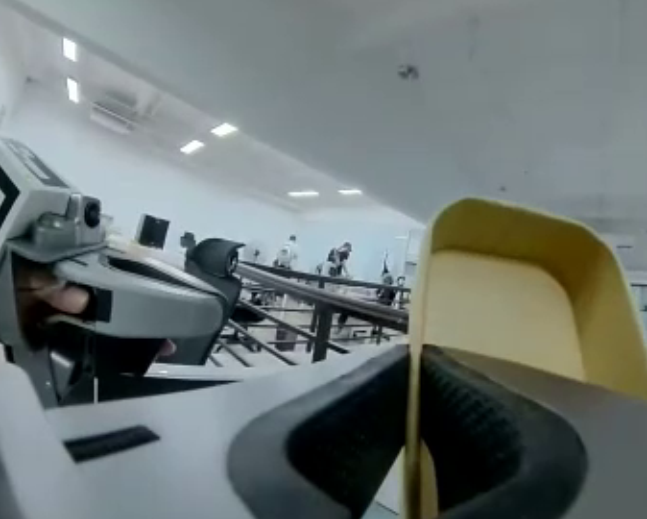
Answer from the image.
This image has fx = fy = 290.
How far does the spot at pixel <536, 35> sit from the spot at pixel <500, 2>?
A. 0.1 m B. 0.5 m C. 1.1 m D. 0.2 m
Answer: B
How far does the spot at pixel <223, 45> sit from the spot at pixel <528, 106>?
A. 4.8 m B. 3.3 m
Answer: B
How far does the spot at pixel <235, 16> sit from the spot at pixel <517, 2>?
A. 1.2 m B. 2.4 m C. 1.7 m D. 0.8 m
Answer: B
Of the two, the spot at pixel <528, 106> and the spot at pixel <517, 2>, which is closest to the camera?
A. the spot at pixel <517, 2> B. the spot at pixel <528, 106>
Answer: A
Quick one: depth of the spot at pixel <536, 35>?
A. 1.6 m B. 0.8 m C. 0.4 m D. 0.2 m
Answer: A
Find the depth of the spot at pixel <235, 16>.
A. 0.4 m B. 1.1 m C. 0.6 m D. 2.0 m
Answer: D
What's the z-distance of the spot at pixel <496, 20> from the camera?
A. 2.9 m B. 1.7 m
Answer: B
